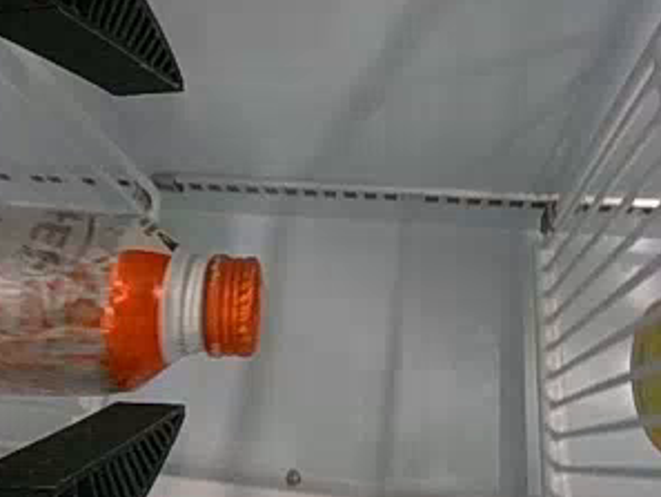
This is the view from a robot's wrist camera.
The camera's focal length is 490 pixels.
distance from camera to the surface at (553, 239) = 30.1 centimeters
farther object (the orange-capped bottle at (139, 313) | the surface at (423, 342)) = the surface at (423, 342)
distance from camera to the surface at (561, 451) = 26.0 centimeters
the surface at (348, 161) distance to camera = 30.0 centimeters
